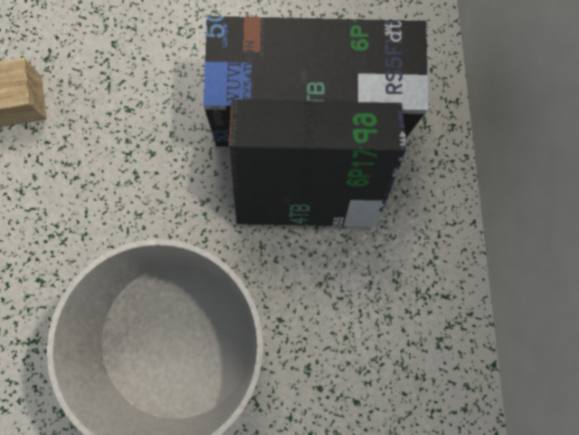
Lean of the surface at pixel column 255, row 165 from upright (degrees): 17
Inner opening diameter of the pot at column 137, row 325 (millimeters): 105
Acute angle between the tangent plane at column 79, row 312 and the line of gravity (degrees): 2
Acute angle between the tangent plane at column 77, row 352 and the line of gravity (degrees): 3
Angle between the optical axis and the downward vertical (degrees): 9
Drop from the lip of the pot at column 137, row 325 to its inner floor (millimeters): 76
